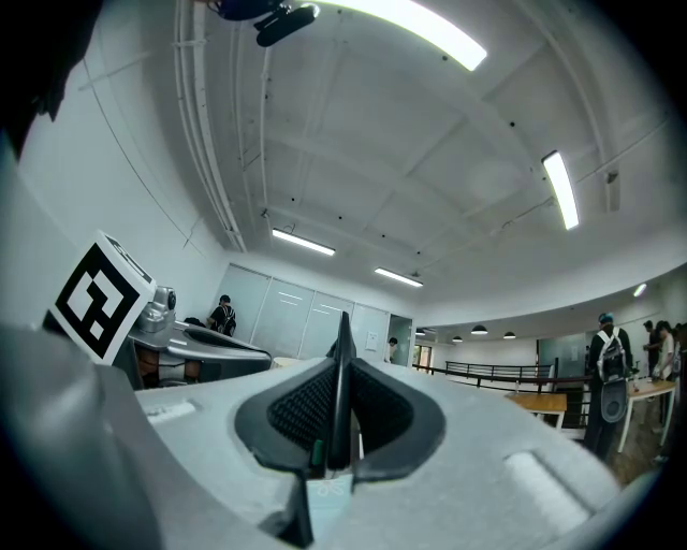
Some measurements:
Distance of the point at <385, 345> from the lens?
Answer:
approx. 163.9 in
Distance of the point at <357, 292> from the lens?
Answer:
approx. 168.1 in
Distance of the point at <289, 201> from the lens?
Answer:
approx. 121.2 in
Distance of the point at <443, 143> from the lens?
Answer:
approx. 59.6 in
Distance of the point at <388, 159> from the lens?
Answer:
approx. 77.3 in
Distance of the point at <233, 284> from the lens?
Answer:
approx. 125.7 in
